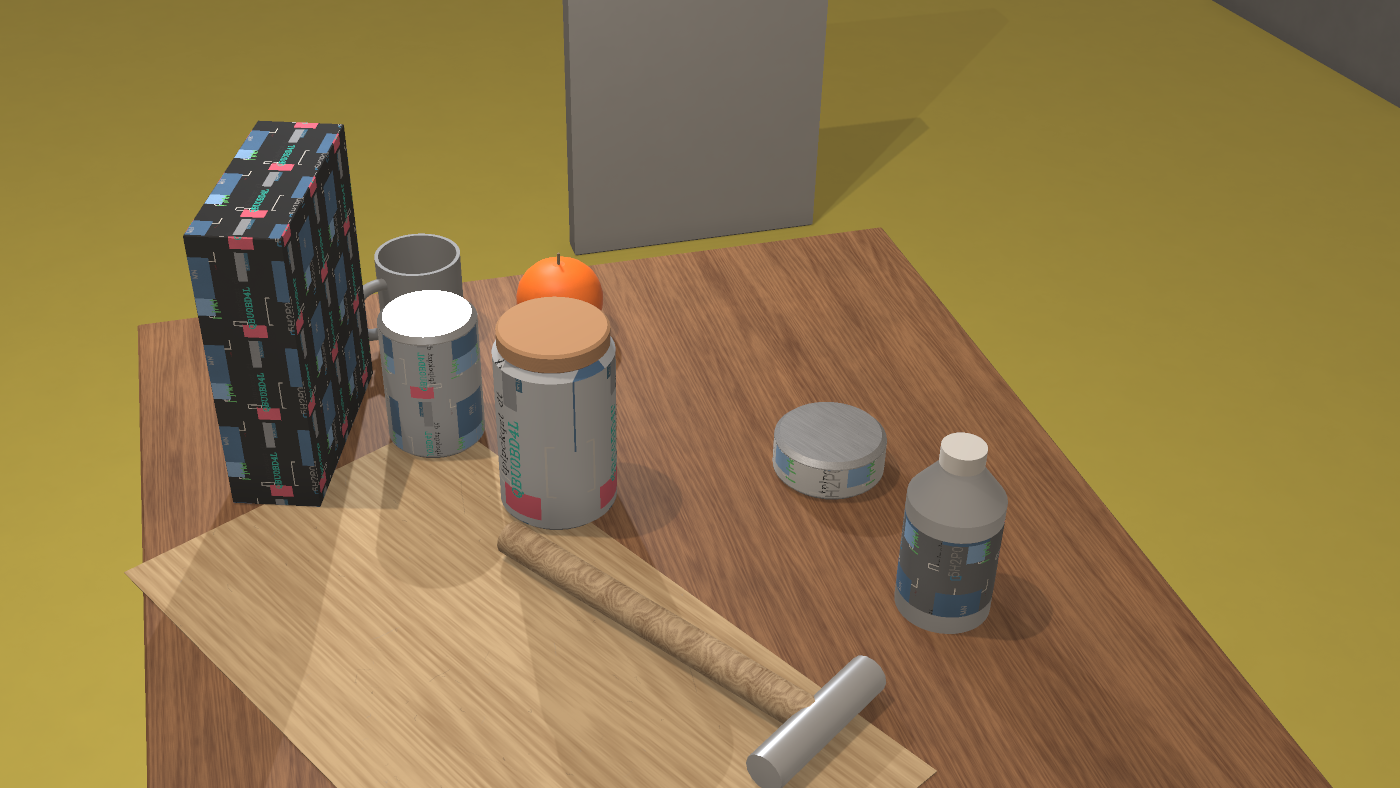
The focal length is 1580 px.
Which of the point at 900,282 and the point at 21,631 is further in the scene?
the point at 21,631

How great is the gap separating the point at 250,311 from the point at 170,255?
5.890ft

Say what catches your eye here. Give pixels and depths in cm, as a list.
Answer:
- can [432, 373]: 116.1 cm

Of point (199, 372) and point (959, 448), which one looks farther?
point (199, 372)

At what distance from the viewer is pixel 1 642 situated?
195.6cm

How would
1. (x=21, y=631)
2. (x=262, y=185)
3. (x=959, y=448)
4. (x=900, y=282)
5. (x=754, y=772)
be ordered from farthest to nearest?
1. (x=21, y=631)
2. (x=900, y=282)
3. (x=262, y=185)
4. (x=959, y=448)
5. (x=754, y=772)

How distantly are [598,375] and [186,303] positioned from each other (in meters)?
1.728

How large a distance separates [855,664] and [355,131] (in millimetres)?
2396

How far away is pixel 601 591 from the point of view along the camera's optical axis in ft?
3.463

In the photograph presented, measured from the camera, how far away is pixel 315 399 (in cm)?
113.1

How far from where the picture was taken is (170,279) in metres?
2.674

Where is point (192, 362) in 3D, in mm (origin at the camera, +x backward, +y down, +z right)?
(-1311, -26, -421)

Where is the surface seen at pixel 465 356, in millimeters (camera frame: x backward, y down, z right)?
(-1169, -28, -173)

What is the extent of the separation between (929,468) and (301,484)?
45.3 cm

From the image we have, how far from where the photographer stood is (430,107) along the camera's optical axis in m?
3.255

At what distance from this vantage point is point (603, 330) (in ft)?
3.549

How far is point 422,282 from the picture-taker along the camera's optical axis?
4.224ft

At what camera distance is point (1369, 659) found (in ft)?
6.505
